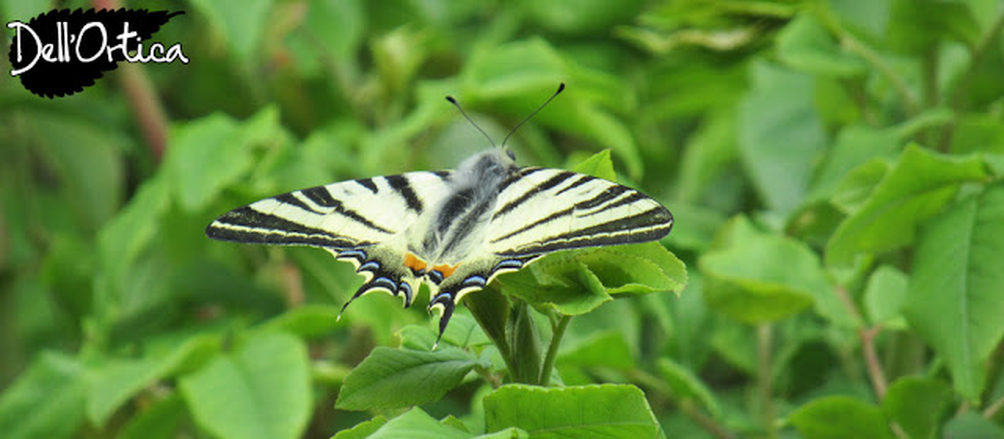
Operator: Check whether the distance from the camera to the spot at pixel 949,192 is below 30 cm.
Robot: yes
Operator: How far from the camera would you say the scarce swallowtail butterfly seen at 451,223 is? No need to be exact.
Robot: 25 cm from the camera.
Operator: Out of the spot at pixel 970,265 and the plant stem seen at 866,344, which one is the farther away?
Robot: My answer is the plant stem seen at 866,344.
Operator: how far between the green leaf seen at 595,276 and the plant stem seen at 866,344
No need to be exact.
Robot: roughly 11 cm
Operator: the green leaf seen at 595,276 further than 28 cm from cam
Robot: no
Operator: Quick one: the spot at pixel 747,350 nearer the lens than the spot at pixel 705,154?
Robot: yes
